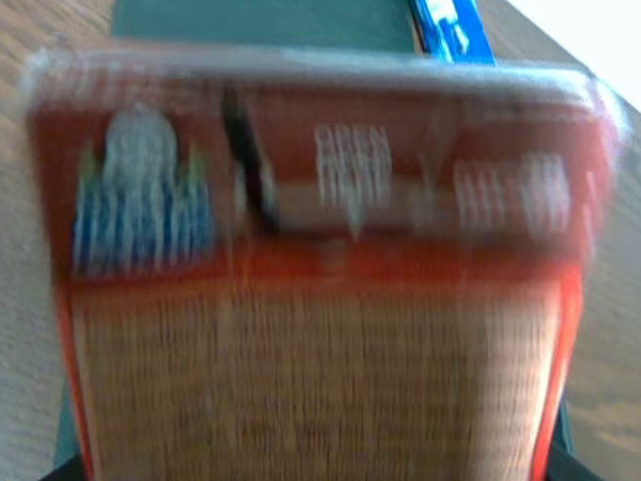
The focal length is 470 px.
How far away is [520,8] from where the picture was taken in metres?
0.437

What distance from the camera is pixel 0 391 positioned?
0.588 feet

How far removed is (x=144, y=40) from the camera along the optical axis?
0.809ft

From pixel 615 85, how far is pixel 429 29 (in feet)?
0.879

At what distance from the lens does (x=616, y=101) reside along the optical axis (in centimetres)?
47.2

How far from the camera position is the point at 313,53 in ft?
0.975

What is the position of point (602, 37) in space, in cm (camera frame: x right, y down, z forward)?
(26.4, -19.0, 44.1)

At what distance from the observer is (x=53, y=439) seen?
182 mm

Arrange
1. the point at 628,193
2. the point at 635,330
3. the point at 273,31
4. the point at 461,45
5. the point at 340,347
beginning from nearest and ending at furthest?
1. the point at 340,347
2. the point at 273,31
3. the point at 461,45
4. the point at 635,330
5. the point at 628,193

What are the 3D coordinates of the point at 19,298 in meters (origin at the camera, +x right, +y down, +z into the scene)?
(-0.122, 0.023, 0.191)

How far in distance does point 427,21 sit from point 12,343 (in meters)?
0.314

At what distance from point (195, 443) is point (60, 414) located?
162mm

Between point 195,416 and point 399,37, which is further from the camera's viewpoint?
point 399,37

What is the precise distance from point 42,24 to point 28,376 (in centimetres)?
16.5

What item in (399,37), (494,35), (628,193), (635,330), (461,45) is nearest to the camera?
(461,45)

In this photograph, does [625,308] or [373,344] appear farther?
[625,308]

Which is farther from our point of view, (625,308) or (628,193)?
(628,193)

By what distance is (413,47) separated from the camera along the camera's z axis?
0.343m

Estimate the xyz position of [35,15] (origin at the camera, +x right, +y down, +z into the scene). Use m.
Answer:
(-0.137, -0.108, 0.227)

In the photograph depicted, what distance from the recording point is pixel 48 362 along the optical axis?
0.189 meters

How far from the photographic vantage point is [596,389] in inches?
13.20

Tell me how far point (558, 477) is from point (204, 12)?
278 millimetres

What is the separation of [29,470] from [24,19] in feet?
0.655
